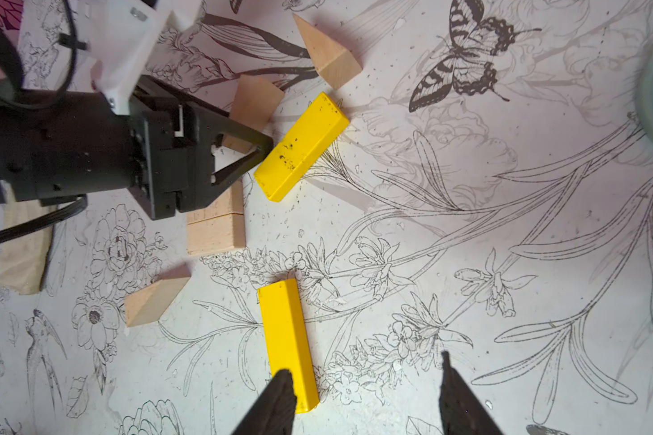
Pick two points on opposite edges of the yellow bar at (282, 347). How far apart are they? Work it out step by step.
Real size ≈ 3.3 cm
Opposite edges: (267, 351), (308, 343)
Size in the image = √((308 - 267)² + (351 - 343)²) = 42 px
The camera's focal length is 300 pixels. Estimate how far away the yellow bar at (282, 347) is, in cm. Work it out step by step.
Depth = focal length · real size / size in the image = 300 · 3.3 / 42 = 23.6 cm
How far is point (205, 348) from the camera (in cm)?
28.6
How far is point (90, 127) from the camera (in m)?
0.17
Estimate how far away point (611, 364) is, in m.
0.17
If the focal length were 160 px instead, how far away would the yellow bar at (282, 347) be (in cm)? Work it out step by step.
Depth = focal length · real size / size in the image = 160 · 3.3 / 42 = 12.6 cm
